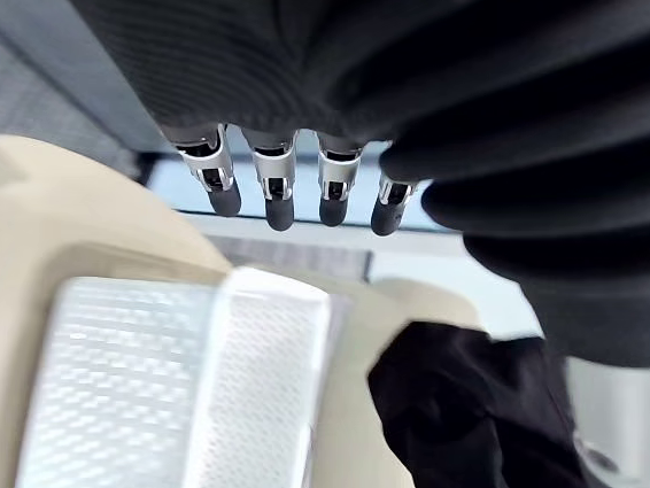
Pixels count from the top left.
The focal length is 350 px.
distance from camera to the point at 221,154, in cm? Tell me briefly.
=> 14.7 centimetres.
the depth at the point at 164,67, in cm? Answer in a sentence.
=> That's 7.2 centimetres.
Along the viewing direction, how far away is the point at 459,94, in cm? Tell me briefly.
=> Depth: 5.6 centimetres.
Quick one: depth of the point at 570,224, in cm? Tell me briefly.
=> 5.9 centimetres, roughly.
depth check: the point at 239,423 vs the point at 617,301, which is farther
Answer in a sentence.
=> That's the point at 239,423.
